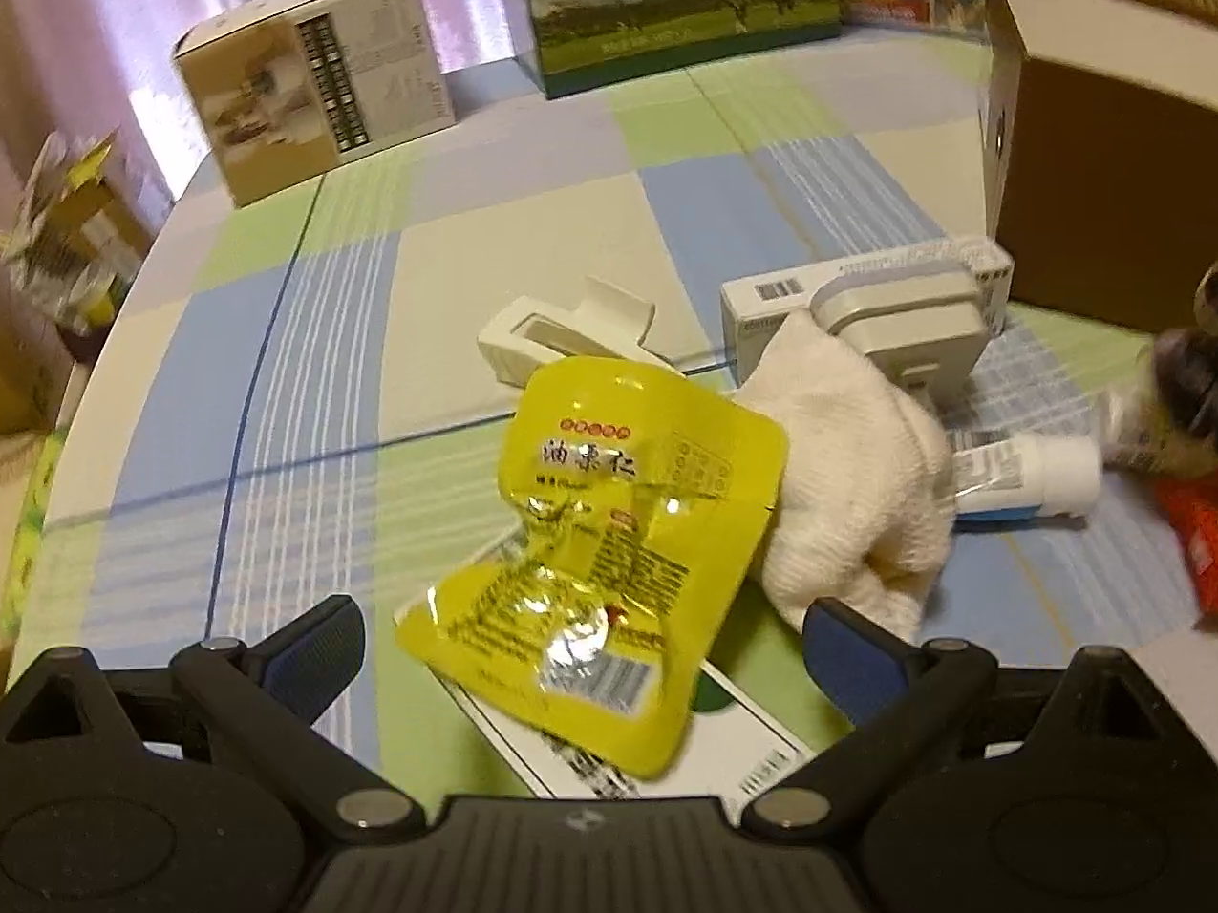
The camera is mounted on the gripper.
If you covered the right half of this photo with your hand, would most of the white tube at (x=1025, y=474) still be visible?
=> No.
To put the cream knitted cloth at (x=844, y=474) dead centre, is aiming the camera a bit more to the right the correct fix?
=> Yes.
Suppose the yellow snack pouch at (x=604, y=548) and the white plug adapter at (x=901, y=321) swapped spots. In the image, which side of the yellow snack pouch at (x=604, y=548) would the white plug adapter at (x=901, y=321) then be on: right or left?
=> Left.
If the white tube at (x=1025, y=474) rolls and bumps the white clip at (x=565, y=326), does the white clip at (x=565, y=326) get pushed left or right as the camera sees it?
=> Left.
